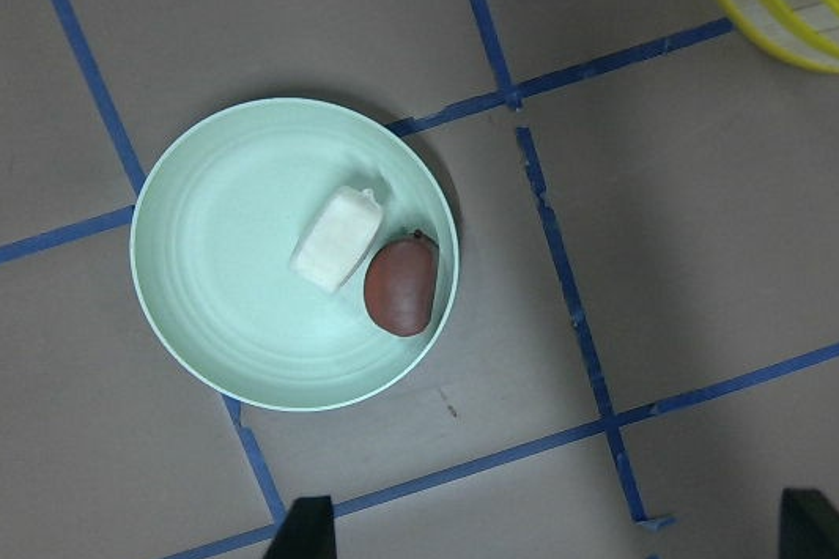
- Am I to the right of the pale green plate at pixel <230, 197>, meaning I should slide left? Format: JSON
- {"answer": true}
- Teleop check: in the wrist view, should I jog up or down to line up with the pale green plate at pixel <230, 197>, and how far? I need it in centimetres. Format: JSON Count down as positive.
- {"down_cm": -5.7}
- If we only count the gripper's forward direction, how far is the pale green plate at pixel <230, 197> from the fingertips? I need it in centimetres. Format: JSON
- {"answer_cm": 30.8}
